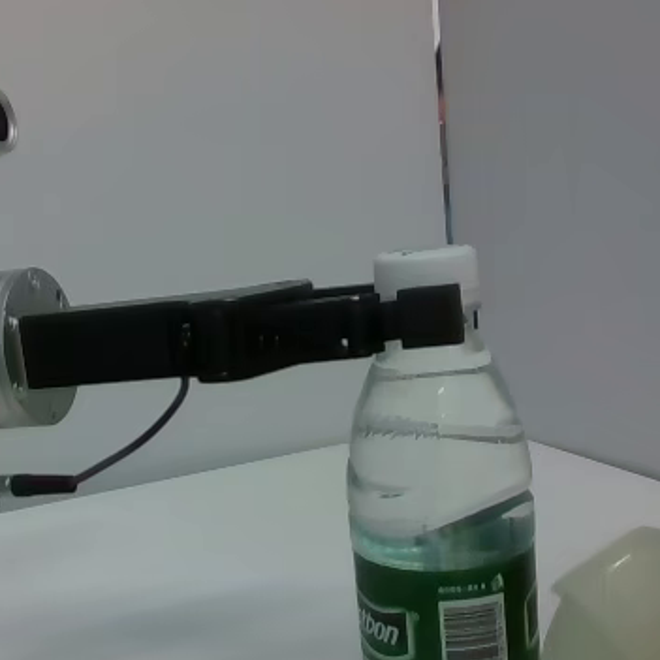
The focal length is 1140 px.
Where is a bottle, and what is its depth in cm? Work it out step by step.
Position in the image: (439, 452)
Endpoints: (352, 532), (532, 522)
Size in pixels = √((532 − 352)² + (532 − 522)²) = 180 px
Real size ≈ 5.8 cm
Distance = focal length × real size / size in pixels = 1140 × 5.8 / 180 = 36.7 cm
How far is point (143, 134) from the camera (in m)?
0.780
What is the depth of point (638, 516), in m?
0.640
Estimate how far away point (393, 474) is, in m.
0.360
